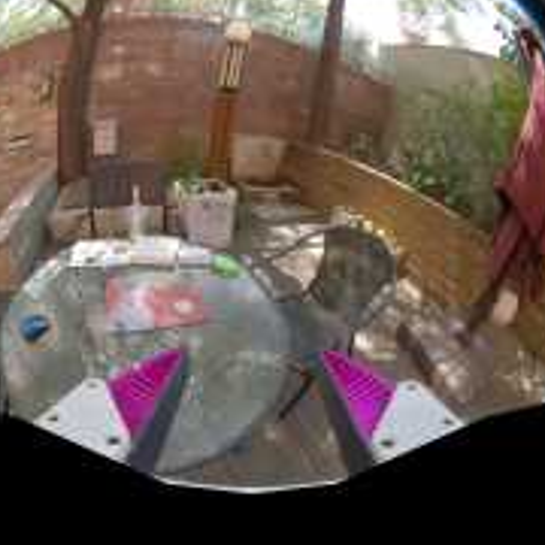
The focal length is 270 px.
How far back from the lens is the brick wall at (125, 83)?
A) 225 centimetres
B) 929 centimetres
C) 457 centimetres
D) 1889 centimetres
A) 225 centimetres
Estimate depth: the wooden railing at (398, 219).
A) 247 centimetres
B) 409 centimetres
A) 247 centimetres
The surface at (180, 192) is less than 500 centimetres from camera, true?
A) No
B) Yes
B) Yes
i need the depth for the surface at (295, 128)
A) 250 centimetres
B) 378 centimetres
B) 378 centimetres
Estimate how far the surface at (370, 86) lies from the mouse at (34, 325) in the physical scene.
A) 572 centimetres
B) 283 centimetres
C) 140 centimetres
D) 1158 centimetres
A) 572 centimetres
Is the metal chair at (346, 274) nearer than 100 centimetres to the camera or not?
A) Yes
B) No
B) No
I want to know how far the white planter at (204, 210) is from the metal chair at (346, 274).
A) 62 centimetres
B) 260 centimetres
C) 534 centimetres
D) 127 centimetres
D) 127 centimetres
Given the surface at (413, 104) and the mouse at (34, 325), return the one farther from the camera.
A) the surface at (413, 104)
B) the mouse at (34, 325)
A) the surface at (413, 104)
